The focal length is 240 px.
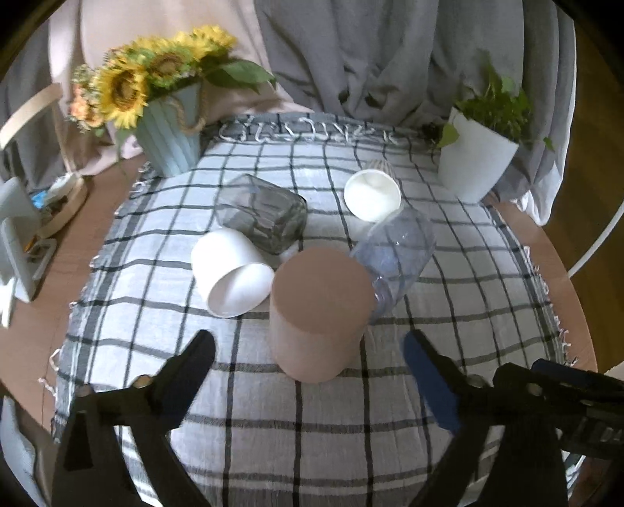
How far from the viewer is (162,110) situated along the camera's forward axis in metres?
0.247

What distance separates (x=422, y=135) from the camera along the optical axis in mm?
438

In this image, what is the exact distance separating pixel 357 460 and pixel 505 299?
27.7 centimetres

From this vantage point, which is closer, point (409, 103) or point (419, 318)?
point (419, 318)

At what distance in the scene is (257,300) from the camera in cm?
23.0

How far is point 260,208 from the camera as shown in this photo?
0.783 ft

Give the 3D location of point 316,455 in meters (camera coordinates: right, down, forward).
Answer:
(0.006, 0.157, 0.152)

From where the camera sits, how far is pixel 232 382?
18.6 cm

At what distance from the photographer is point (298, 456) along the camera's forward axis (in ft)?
0.496

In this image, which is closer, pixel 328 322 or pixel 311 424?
pixel 328 322

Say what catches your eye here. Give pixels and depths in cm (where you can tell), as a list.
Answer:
- white cup (230, 269): 17.9 cm
- pink cup (318, 312): 12.0 cm
- clear plastic bottle (394, 254)
- white plant pot (476, 156): 29.2 cm
- patterned paper cup (373, 193): 28.5 cm
- sunflower pot (172, 133): 29.4 cm

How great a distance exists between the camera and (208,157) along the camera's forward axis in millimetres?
402

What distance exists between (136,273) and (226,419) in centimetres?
20.3

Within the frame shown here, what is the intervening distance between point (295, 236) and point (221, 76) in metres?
0.336

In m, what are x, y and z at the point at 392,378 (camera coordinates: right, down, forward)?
(0.077, 0.105, 0.194)

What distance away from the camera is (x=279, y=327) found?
0.133m

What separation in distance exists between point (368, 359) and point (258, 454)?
13.1cm
